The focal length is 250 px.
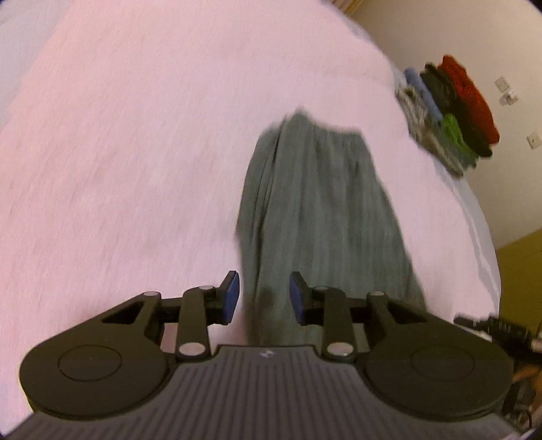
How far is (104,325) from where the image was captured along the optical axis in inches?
2.45

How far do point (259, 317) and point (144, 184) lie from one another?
6.09 inches

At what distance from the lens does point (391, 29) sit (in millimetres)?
1243

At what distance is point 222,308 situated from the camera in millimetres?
96

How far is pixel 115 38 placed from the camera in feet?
0.822

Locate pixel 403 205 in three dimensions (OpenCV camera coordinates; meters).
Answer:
(0.225, -0.023, 0.389)

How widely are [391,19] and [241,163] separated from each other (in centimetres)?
187.5

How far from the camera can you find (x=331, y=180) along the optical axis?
0.294 metres

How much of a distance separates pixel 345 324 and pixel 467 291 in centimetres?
55.9

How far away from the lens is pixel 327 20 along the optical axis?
0.621m

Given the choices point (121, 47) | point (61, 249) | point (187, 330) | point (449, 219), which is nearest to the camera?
point (187, 330)

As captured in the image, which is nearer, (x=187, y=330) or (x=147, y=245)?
(x=187, y=330)

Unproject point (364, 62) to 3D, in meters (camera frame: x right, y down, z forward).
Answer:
(0.265, -0.450, 0.583)

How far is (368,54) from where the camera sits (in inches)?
24.16

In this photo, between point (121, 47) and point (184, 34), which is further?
point (184, 34)

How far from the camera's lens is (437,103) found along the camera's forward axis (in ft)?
1.653

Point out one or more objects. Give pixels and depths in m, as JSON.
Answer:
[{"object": "pink bed cover", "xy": [135, 152], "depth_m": 0.214}, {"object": "grey-green cloth", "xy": [322, 216], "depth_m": 0.268}]

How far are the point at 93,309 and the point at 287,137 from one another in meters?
0.267
